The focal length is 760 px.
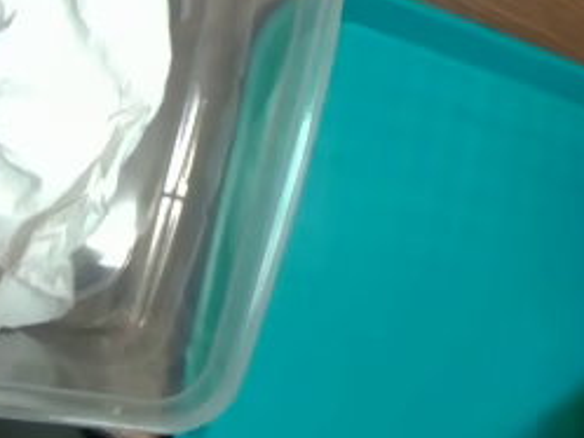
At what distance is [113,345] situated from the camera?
0.298 meters

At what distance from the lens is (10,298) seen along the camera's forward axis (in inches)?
10.14

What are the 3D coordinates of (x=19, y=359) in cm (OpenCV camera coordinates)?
(-8.7, 4.6, 25.8)

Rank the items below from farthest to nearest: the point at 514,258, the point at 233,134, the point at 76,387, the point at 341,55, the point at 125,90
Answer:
the point at 514,258
the point at 341,55
the point at 233,134
the point at 125,90
the point at 76,387

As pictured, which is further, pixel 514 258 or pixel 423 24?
pixel 514 258

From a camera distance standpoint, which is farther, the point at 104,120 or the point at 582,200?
the point at 582,200

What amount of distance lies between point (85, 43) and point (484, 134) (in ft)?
0.615

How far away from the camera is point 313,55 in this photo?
0.718 feet

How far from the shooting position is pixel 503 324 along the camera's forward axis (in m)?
0.367

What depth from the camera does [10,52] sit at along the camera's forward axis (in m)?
0.262

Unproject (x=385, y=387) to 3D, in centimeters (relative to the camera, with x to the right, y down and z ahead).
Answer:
(4.4, 7.8, 34.5)

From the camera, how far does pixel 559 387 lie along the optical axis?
14.98 inches

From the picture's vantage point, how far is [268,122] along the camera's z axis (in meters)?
0.231

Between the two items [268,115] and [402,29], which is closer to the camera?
[268,115]

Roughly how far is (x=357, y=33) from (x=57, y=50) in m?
0.130

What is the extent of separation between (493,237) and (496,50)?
89mm

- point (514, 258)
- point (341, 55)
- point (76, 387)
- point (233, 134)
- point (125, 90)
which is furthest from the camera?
point (514, 258)

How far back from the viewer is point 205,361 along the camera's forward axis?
0.217 m

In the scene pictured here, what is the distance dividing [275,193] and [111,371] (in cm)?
11.0

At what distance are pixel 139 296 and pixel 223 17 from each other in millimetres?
115

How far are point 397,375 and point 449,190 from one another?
0.296 ft

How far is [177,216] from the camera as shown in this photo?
309mm

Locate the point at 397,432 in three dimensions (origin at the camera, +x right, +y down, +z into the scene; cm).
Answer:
(4.9, 10.0, 34.7)
